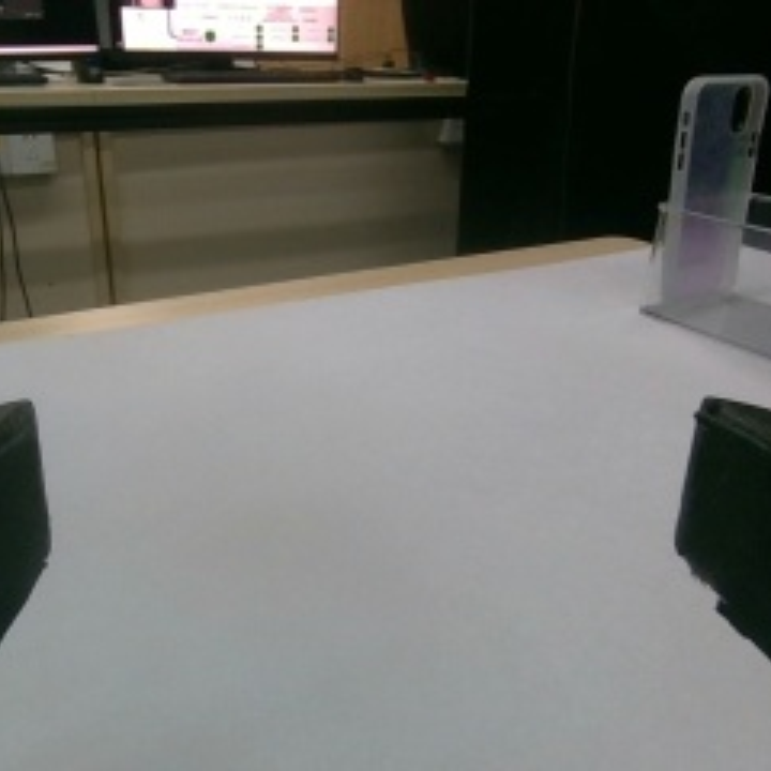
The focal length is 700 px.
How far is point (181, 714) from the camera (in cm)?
19.2
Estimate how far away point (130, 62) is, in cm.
167.7
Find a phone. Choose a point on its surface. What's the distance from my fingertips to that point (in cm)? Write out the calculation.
Where the fingertips would meet: at (352, 432), depth ≈ 11.4 cm
Phone: at (721, 120), depth ≈ 44.0 cm
Ahead = object depth − fingertip depth = 44.0 − 11.4 = 32.6 cm
Right of the fingertips ≈ 26.2 cm
Down from the fingertips ≈ -17.7 cm
Distance = √(ahead² + right² + down²) = √(32.6² + 26.2² + (-17.7)²) = 45.4 cm
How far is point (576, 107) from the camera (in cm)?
139.7
